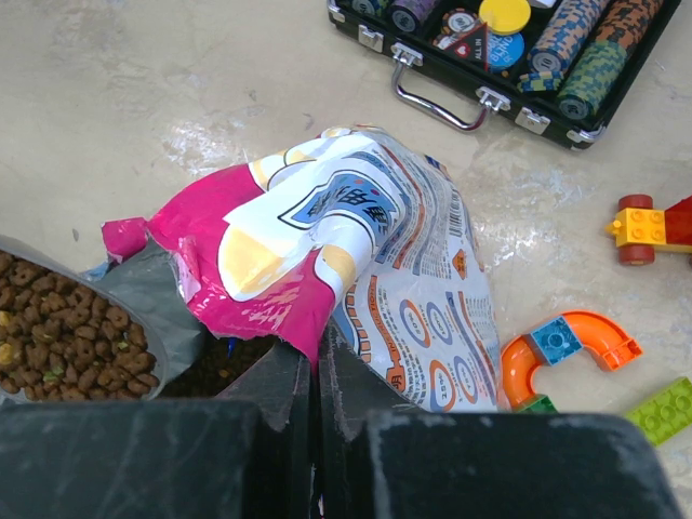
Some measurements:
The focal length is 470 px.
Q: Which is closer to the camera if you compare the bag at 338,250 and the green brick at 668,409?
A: The bag
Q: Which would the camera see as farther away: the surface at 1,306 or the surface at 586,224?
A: The surface at 586,224
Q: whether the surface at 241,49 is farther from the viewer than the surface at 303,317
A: Yes
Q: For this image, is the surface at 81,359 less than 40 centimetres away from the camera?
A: Yes
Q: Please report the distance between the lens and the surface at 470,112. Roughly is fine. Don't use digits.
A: Forty-nine centimetres
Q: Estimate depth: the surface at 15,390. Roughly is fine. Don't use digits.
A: Eighteen centimetres
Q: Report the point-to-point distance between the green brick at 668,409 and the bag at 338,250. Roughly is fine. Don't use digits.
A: Forty centimetres
